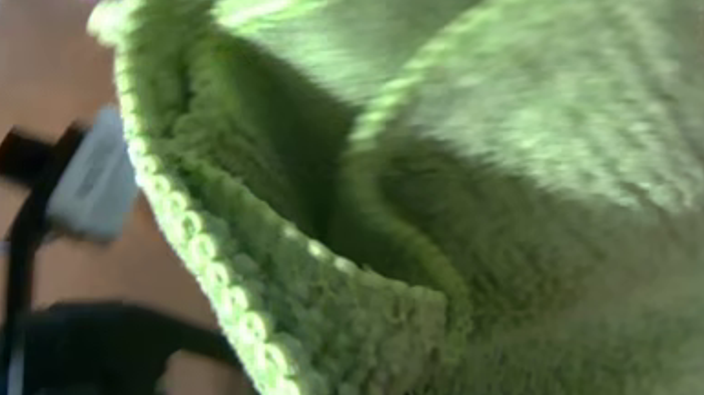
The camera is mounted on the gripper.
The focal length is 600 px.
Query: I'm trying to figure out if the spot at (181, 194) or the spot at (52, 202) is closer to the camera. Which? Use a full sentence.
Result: Checking the spot at (181, 194) against the spot at (52, 202), the one with less depth is the spot at (181, 194).
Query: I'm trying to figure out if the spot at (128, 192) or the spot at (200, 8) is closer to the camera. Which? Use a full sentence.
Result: Checking the spot at (128, 192) against the spot at (200, 8), the one with less depth is the spot at (200, 8).
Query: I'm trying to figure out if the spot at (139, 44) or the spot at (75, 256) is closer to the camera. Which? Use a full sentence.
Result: Checking the spot at (139, 44) against the spot at (75, 256), the one with less depth is the spot at (139, 44).
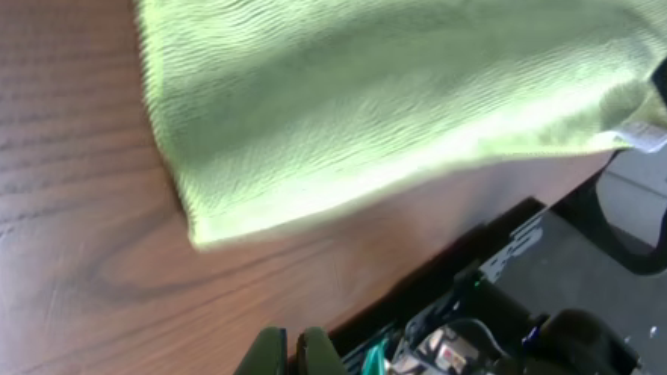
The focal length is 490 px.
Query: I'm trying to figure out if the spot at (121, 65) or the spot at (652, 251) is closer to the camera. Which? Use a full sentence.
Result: Checking the spot at (121, 65) against the spot at (652, 251), the one with less depth is the spot at (121, 65).
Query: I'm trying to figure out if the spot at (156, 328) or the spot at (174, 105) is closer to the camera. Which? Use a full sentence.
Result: Checking the spot at (156, 328) against the spot at (174, 105), the one with less depth is the spot at (174, 105).
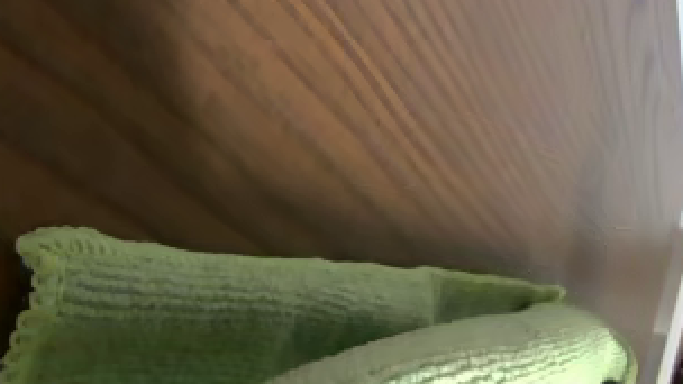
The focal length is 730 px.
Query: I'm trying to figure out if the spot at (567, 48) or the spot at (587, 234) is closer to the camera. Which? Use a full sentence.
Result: Checking the spot at (567, 48) against the spot at (587, 234), the one with less depth is the spot at (567, 48).
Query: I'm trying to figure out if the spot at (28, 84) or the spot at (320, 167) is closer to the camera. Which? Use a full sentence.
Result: Checking the spot at (28, 84) against the spot at (320, 167), the one with less depth is the spot at (28, 84).
